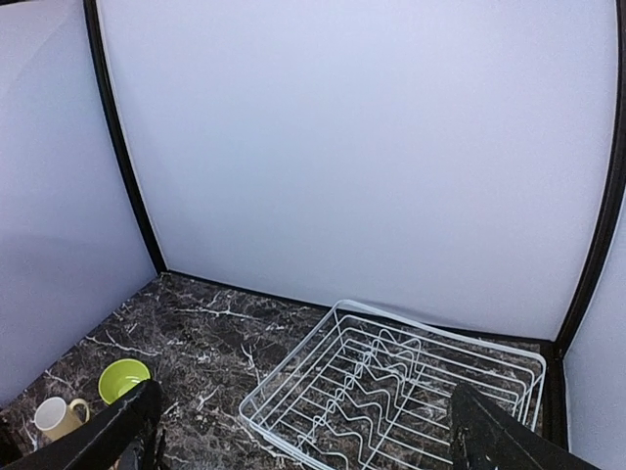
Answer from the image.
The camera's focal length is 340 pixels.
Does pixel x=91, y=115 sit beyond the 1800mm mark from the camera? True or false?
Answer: False
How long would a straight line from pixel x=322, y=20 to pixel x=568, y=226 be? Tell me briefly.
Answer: It comes to 576mm.
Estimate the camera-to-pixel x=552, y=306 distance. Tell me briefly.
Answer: 557mm from the camera.
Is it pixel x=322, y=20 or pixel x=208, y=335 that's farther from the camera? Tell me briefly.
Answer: Pixel x=208, y=335, it's more distant.
